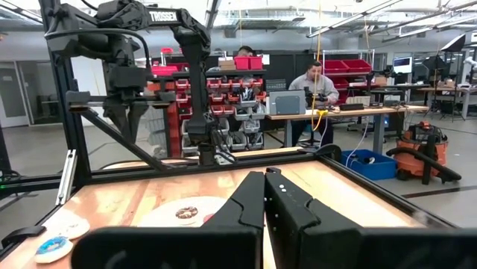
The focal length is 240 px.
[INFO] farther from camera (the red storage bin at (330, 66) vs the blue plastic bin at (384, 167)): the red storage bin
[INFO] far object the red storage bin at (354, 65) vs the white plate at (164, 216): the red storage bin
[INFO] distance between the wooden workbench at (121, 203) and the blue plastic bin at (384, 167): 256.2 centimeters
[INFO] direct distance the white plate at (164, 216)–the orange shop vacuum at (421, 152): 266.1 centimeters
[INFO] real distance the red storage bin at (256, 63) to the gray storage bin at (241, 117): 51.8 centimeters
